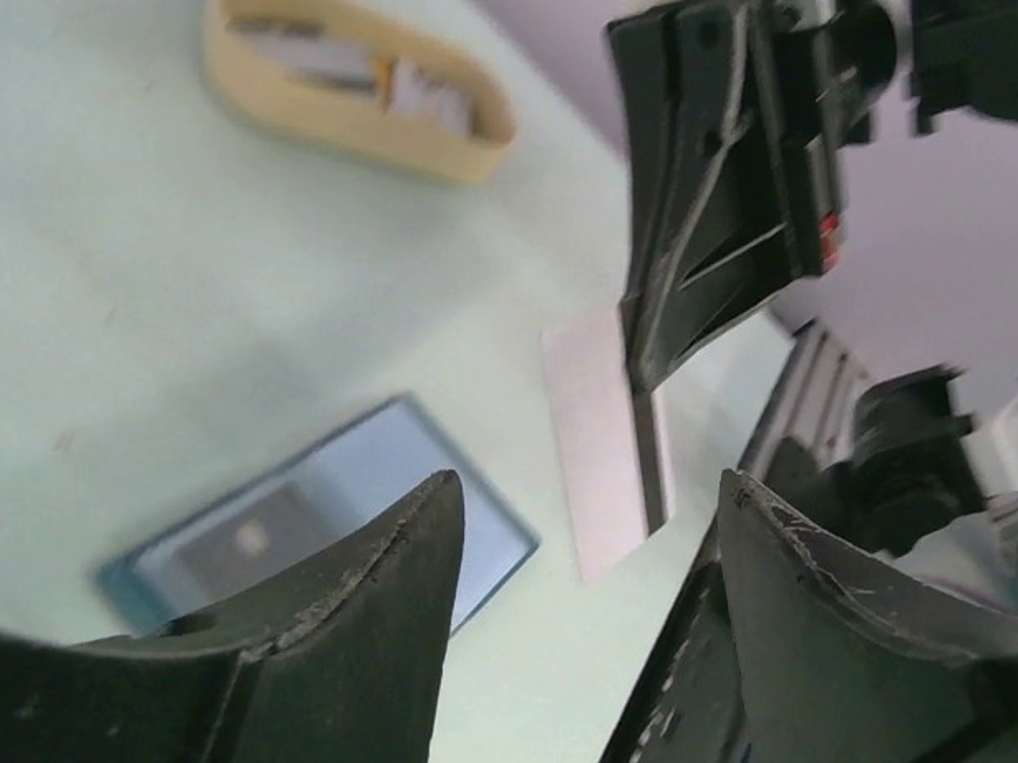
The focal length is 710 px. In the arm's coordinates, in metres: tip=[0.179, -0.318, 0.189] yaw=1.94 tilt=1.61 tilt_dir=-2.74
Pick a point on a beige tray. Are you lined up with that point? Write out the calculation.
Beige tray: at (302, 108)
Spot straight below the gripper: (300, 720)
Offset right in the picture: about -0.096 m
Offset up in the picture: about 0.297 m
Picture right, in the arm's axes = (cos(yaw), sin(yaw)) = (cos(1.94), sin(1.94)) = (-0.361, 0.933)
Picture up, in the arm's axes = (-sin(yaw), cos(yaw)) = (-0.933, -0.361)
Move = offset right * picture right + offset up * picture up = -0.096 * (-0.361, 0.933) + 0.297 * (-0.933, -0.361) = (-0.242, -0.197) m
Target = tip + move = (0.179, -0.318) + (-0.242, -0.197) = (-0.063, -0.515) m
Length of the move = sqrt((-0.242)^2 + (-0.197)^2) = 0.312 m
Lined up (within 0.02 m)? 0.312 >= 0.02, so no
